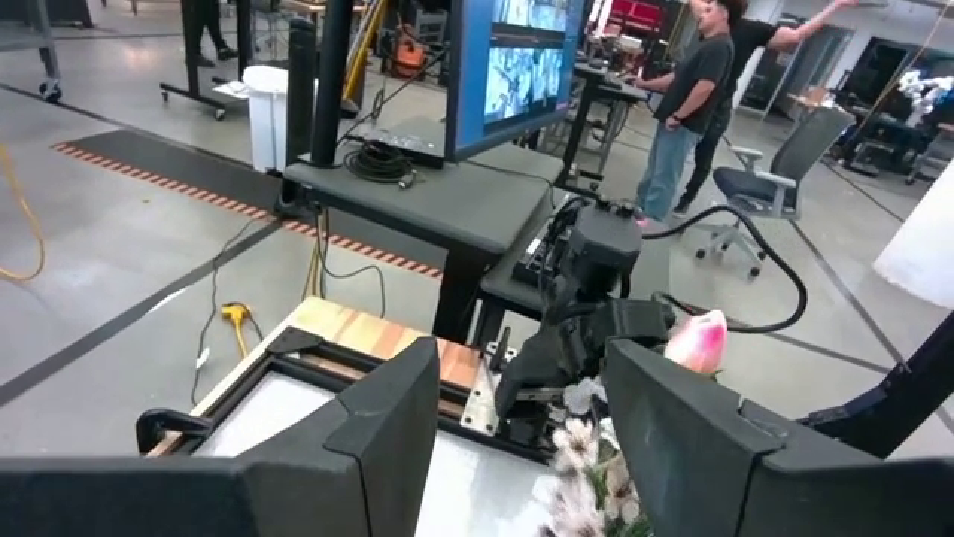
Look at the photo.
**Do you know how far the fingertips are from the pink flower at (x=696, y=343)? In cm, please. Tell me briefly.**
approx 22.4 centimeters

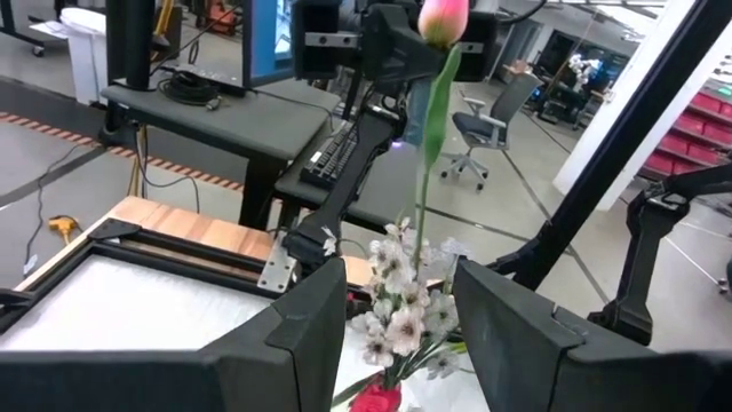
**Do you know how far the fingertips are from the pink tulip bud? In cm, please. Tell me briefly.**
approx 20.0 centimeters

